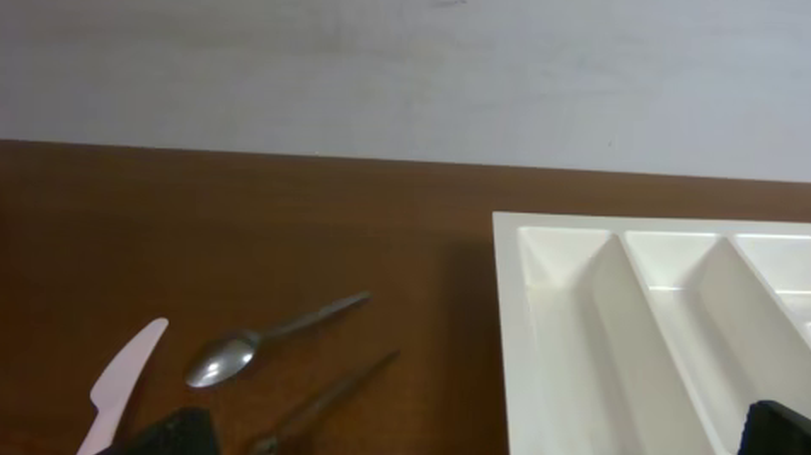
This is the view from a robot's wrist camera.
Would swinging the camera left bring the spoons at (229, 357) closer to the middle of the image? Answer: yes
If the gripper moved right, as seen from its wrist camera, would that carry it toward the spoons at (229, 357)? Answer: no
